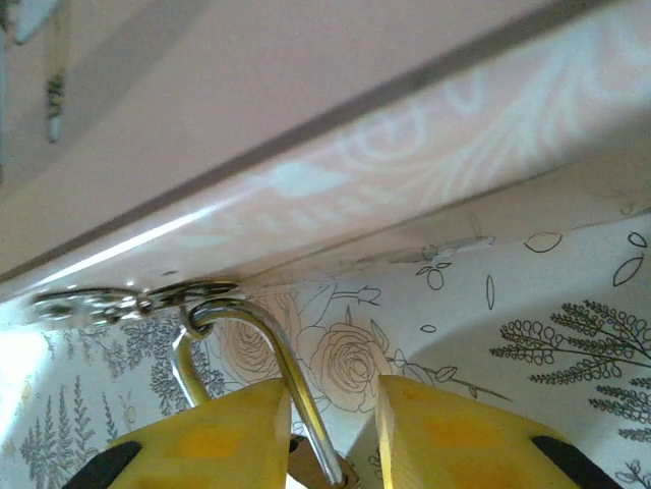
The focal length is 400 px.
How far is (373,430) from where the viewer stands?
115mm

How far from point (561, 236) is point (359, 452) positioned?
3.22 inches

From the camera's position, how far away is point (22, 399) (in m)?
0.26

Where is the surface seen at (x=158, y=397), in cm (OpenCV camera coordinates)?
(-7.5, 6.8, 17.4)

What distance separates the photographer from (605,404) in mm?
85

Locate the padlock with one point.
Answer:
[316, 473]

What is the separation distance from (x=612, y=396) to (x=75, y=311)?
10.7 centimetres

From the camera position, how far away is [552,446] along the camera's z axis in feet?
0.20

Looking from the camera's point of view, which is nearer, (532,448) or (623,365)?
(532,448)

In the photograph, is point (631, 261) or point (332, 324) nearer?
point (631, 261)

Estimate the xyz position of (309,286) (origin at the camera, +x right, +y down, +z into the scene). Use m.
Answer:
(-0.006, 0.014, 0.133)

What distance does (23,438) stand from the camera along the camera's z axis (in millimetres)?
250

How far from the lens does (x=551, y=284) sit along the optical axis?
0.304 ft

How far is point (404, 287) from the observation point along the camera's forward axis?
0.11 meters

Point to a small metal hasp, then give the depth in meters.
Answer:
(122, 303), 0.063 meters

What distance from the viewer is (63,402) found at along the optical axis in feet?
0.74

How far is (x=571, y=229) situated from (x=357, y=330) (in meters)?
0.06

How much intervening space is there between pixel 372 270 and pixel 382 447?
0.05 m

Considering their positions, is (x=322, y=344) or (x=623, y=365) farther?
(x=322, y=344)
